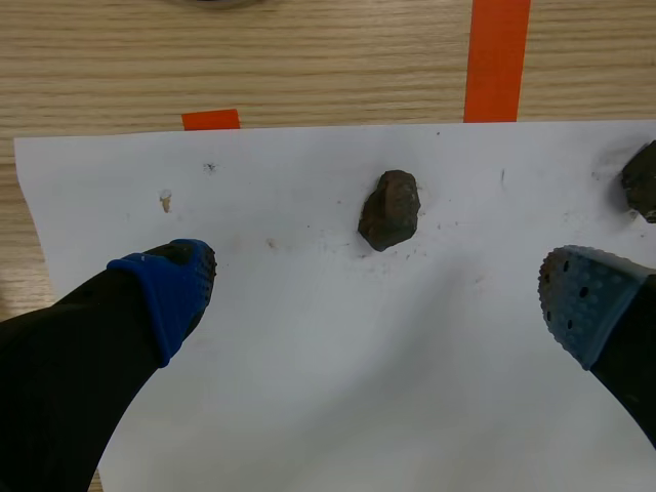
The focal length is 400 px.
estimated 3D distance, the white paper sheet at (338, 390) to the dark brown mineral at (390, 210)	9.2 centimeters.
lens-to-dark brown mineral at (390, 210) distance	13.7 centimeters.
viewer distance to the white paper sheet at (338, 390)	18.5 centimeters.
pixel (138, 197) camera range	15.1 centimeters.
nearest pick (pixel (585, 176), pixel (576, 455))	Pixel (585, 176).
